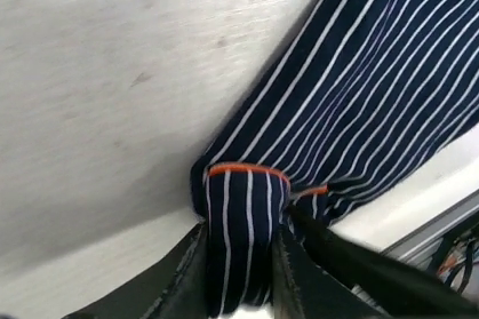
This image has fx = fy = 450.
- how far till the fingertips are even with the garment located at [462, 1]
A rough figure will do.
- Around 74 mm forward.
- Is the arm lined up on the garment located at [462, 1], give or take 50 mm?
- nope
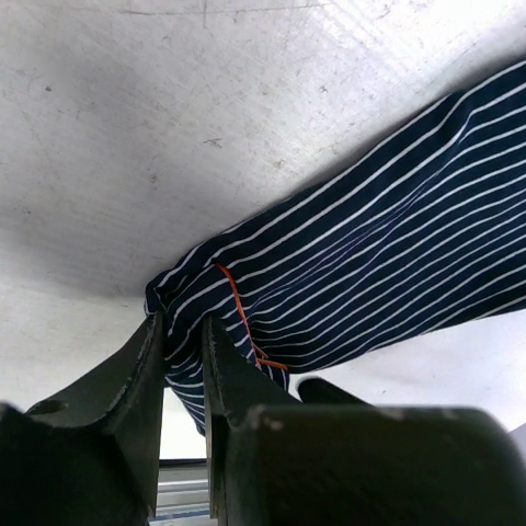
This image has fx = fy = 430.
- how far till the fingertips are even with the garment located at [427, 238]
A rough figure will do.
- Around 32 mm forward.
